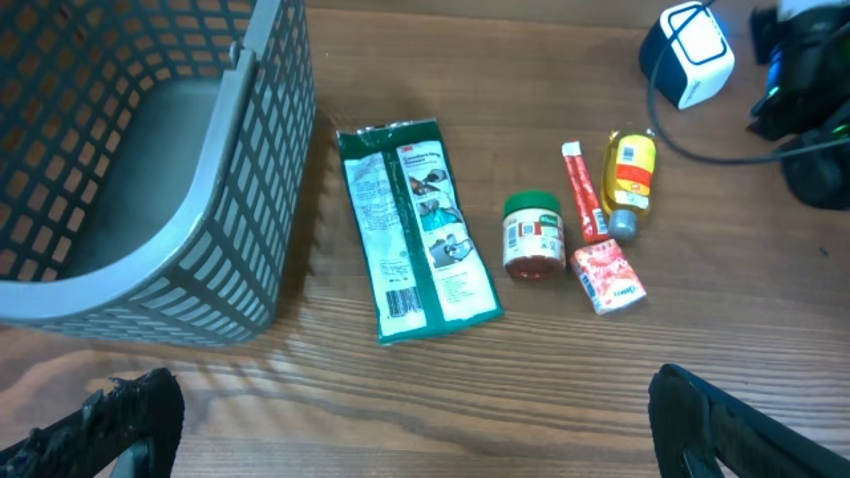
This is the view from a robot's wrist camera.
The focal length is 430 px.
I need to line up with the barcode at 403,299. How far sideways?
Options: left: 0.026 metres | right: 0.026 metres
left: 0.026 metres
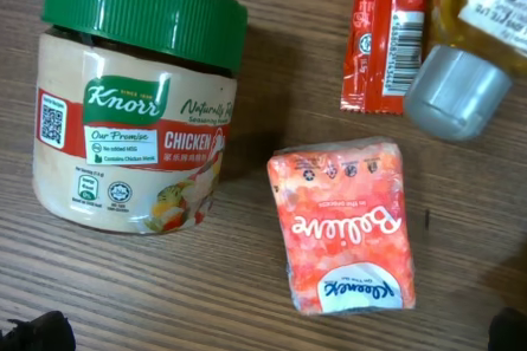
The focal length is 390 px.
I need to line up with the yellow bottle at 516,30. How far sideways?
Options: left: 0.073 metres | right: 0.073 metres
right: 0.073 metres
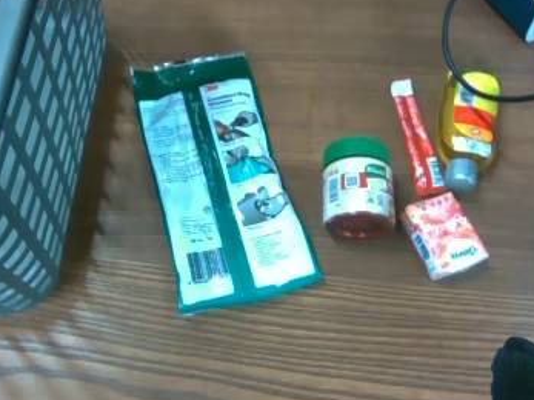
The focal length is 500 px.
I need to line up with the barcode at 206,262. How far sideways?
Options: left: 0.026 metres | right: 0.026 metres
left: 0.026 metres
